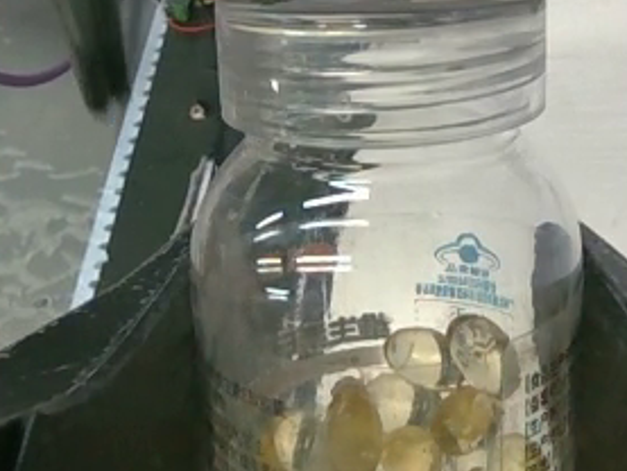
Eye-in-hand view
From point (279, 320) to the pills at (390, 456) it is 2 centimetres.
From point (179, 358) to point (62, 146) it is 45 centimetres.
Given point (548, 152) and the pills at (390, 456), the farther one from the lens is point (548, 152).
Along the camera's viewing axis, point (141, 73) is 54 centimetres out.
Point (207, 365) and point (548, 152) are 35 centimetres apart.
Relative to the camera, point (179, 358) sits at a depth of 11 centimetres.
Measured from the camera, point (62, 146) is 54 centimetres away.
